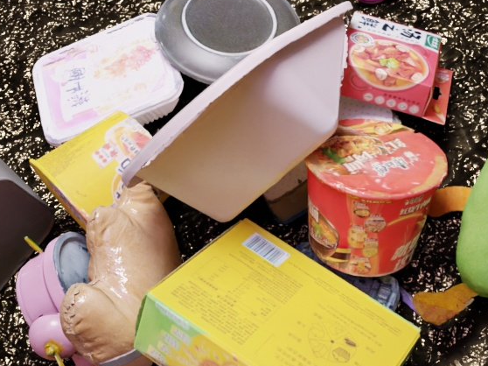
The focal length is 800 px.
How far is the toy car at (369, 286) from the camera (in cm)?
80.6
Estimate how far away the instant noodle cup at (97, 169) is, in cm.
87.4
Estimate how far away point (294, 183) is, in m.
0.84
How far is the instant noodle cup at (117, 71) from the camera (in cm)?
97.2
